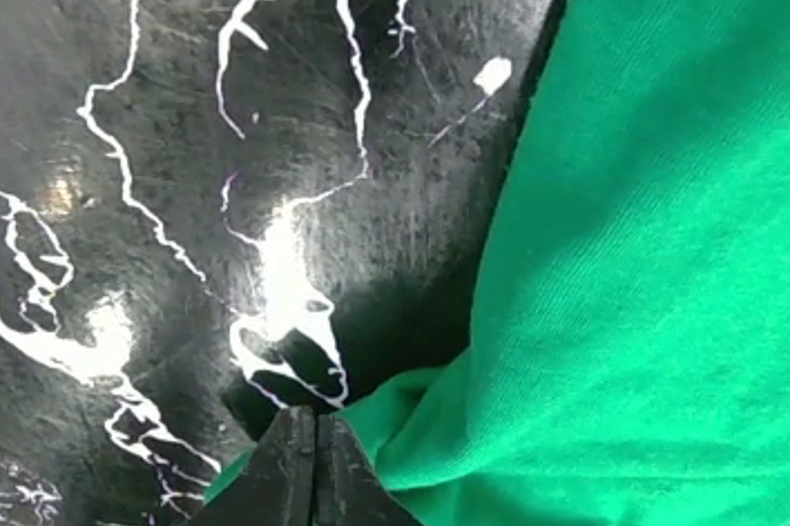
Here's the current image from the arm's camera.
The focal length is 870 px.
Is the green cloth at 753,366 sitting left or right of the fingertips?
Right, that's it.
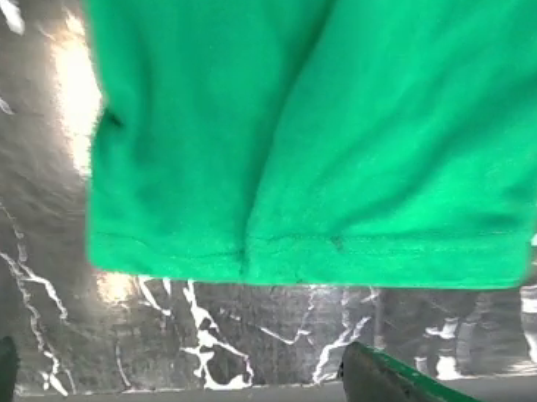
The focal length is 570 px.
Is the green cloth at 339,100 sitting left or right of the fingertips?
Right, that's it.
